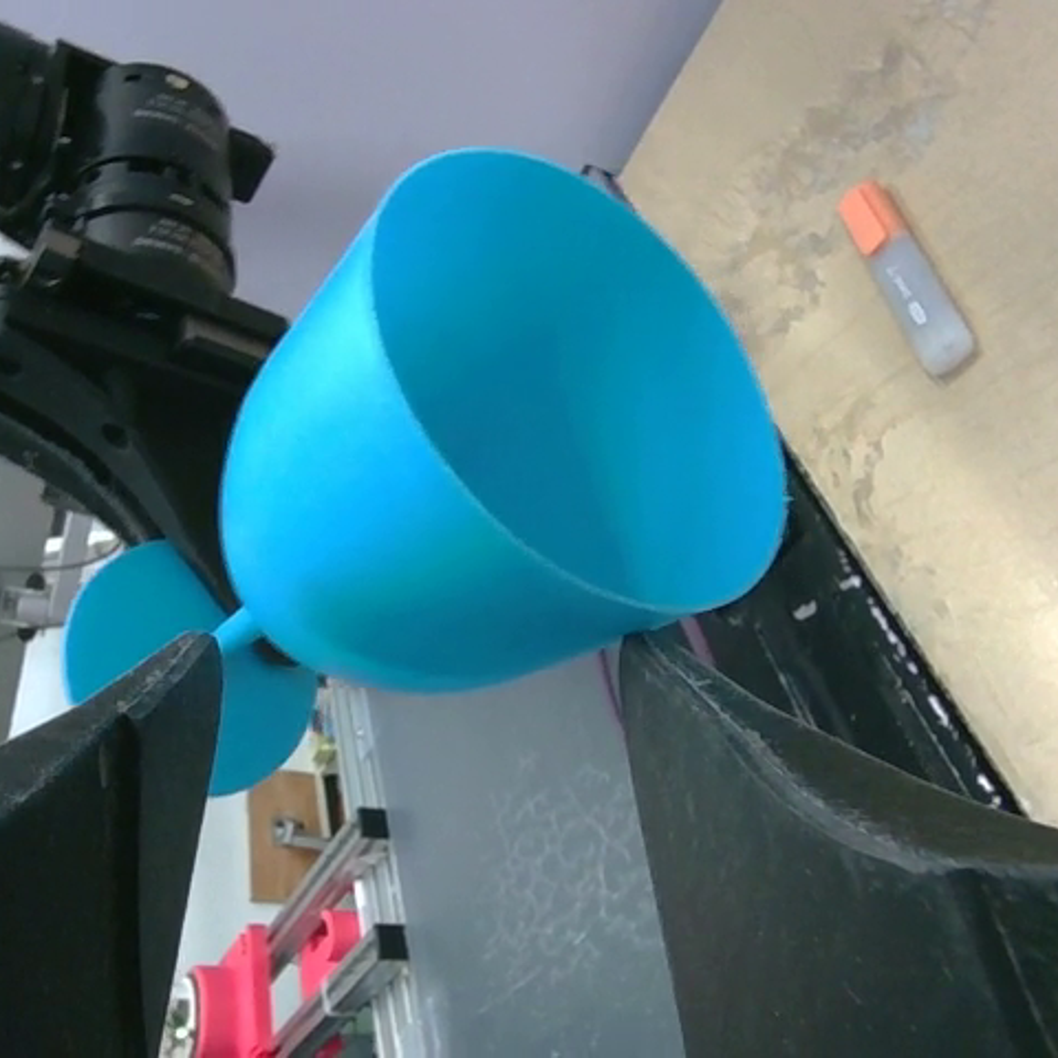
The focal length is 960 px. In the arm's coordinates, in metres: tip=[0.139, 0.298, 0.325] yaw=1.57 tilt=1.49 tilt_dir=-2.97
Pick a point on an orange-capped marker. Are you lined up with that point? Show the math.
Orange-capped marker: pixel (907, 276)
Going straight down, the gripper lands at: (419, 641)
Gap right in the image ~ -0.075 m, ignoring height (the point only appears right of the landing spot because of the viewpoint)
Gap up in the image ~ 0.261 m
Image right, in the arm's axes = (cos(yaw), sin(yaw)) = (cos(1.57), sin(1.57)) = (0.001, 1.000)
Image up, in the arm's axes = (-sin(yaw), cos(yaw)) = (-1.000, 0.001)
Move = gap right * image right + gap up * image up = -0.075 * (0.001, 1.000) + 0.261 * (-1.000, 0.001) = (-0.261, -0.075) m
Target = tip + move = (0.139, 0.298) + (-0.261, -0.075) = (-0.122, 0.223) m
Length of the move = sqrt((-0.261)**2 + (-0.075)**2) = 0.272 m
Lined up (within 0.02 m)? 0.272 >= 0.02, so no
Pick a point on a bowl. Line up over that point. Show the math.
Bowl: pixel (492, 419)
Going straight down, the gripper lands at: (419, 641)
Gap right in the image ~ 0.004 m
Gap up in the image ~ 0.043 m
Image right, in the arm's axes = (cos(yaw), sin(yaw)) = (cos(1.57), sin(1.57)) = (0.001, 1.000)
Image up, in the arm's axes = (-sin(yaw), cos(yaw)) = (-1.000, 0.001)
Move = gap right * image right + gap up * image up = 0.004 * (0.001, 1.000) + 0.043 * (-1.000, 0.001) = (-0.043, 0.004) m
Target = tip + move = (0.139, 0.298) + (-0.043, 0.004) = (0.096, 0.302) m
Length of the move = sqrt((-0.043)**2 + 0.004**2) = 0.043 m
Lined up to begin with (within 0.02 m)? 0.043 >= 0.02, so no
